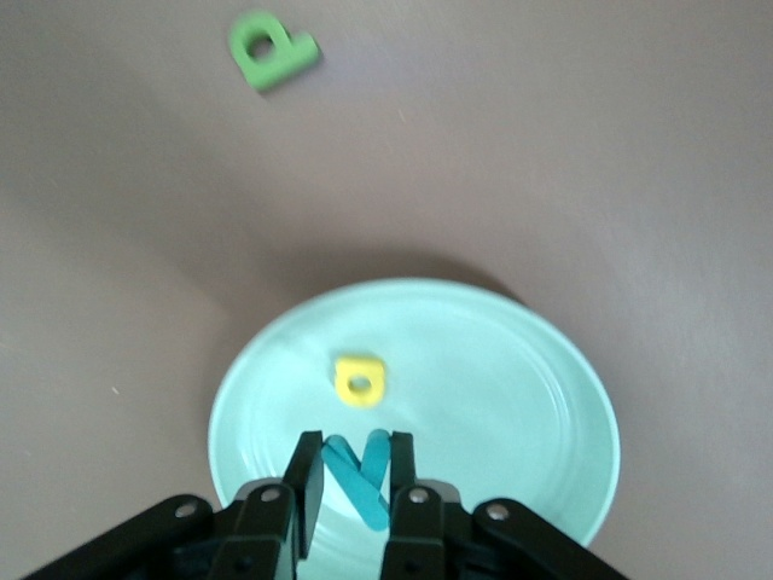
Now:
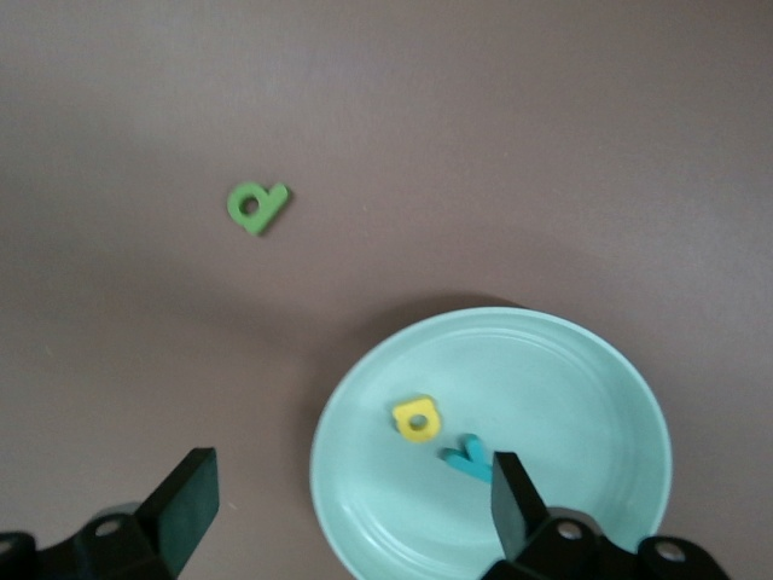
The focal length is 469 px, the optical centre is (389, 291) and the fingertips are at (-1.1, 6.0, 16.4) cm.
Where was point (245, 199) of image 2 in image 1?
[256, 36]
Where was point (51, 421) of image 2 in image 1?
out of view
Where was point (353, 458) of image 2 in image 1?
[272, 394]
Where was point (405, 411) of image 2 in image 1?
[349, 367]
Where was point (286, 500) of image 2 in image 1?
[180, 409]
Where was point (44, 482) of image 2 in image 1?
out of view
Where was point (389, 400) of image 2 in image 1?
[336, 348]
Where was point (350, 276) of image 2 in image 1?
[351, 190]
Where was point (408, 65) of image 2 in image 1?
out of view
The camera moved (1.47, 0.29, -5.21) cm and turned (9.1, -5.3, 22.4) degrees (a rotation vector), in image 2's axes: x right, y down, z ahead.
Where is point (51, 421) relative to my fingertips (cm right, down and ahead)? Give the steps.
In image 1: out of view, so can't triangulate
Estimated depth ≈ 29.3 cm
Right of the camera ≈ -21.4 cm
Down from the camera ≈ 8.2 cm
From the fingertips = (right, down, depth) - fingertips = (-21.4, 8.2, 29.3) - (-1.1, 6.0, 16.4) = (-20.3, 2.2, 12.9) cm
Between the fingers? no
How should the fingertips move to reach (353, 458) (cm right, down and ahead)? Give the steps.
In image 1: (272, 394)
Lens distortion: small
Without the rotation = (272, 394) rotated by (-9.1, 5.3, -22.4) degrees = (375, 502)
Parallax in y = 502 - 458 = 44 px
Pixels from centre = 502 - 291 = 211 px
Depth = (focal length * move down - pixels from centre * move ahead) / parallax = (469 * 0.29 - 211 * (-5.21)) / 44 = (136.01 - (-1099.31)) / 44 = 1235.32 / 44 = 28.1 cm
Right of the camera = (x - centre x) * depth / focal length = (353 - 389) * 28.1 / 469 = -2.2 cm
Down from the camera = (y - centre y) * depth / focal length = (458 - 291) * 28.1 / 469 = 10.0 cm
From the fingertips = (right, down, depth) - fingertips = (-2.2, 10.0, 28.1) - (-1.1, 6.0, 16.4) = (-1.1, 4.0, 11.7) cm
Between the fingers? no
